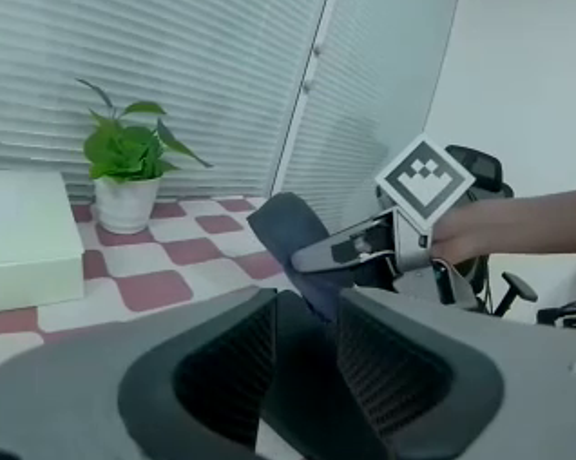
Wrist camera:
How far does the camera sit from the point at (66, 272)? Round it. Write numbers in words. Twenty-five centimetres
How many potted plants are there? One potted plant
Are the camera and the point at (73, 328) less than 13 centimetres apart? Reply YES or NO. NO
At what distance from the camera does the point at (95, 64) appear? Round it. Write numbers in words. Thirty-six centimetres
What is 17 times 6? 17 times 6 is 102.
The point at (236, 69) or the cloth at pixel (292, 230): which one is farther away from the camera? The point at (236, 69)
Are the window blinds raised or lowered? The blinds are lowered.
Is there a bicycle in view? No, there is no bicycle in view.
